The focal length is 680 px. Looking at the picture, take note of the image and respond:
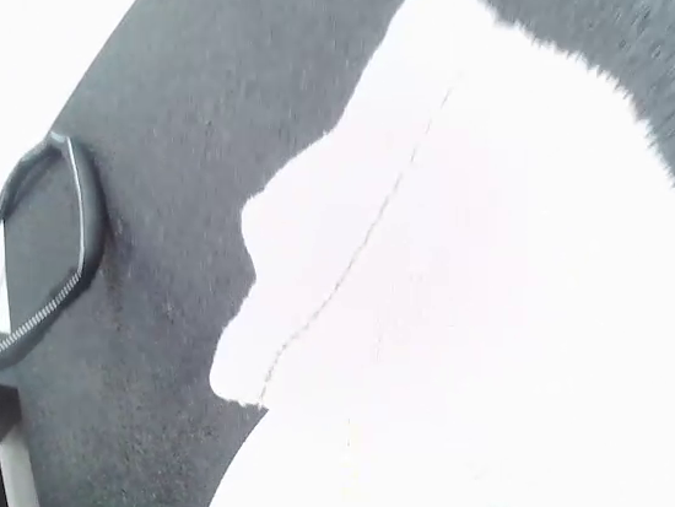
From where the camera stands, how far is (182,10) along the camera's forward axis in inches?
13.07

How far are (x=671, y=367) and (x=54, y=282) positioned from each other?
0.345 meters

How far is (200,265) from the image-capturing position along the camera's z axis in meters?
0.275

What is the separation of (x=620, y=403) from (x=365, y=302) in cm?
8.5

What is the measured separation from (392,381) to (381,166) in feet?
0.213

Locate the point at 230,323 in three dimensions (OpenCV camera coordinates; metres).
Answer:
(-0.041, 0.026, 0.255)

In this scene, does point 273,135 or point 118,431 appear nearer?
point 273,135

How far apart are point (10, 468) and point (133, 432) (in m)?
0.155

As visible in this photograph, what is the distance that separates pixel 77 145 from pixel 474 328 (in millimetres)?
290

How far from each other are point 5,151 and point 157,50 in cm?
24.6

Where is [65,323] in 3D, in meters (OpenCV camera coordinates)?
(-0.155, 0.040, 0.358)

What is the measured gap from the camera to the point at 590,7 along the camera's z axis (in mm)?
171

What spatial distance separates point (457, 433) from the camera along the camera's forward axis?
0.543 ft

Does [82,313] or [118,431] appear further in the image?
[82,313]

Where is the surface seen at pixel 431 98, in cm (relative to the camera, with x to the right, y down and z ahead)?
(2.9, -4.8, 20.6)

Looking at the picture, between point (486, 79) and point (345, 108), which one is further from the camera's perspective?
point (345, 108)

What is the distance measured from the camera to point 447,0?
0.687 ft

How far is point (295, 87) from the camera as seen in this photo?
25.3cm

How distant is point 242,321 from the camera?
250 mm

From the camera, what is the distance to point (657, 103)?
15.5 cm

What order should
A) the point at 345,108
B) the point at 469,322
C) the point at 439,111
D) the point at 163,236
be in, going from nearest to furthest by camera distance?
1. the point at 469,322
2. the point at 439,111
3. the point at 345,108
4. the point at 163,236

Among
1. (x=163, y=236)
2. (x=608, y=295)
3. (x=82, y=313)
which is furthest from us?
(x=82, y=313)

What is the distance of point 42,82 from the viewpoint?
47.2 centimetres
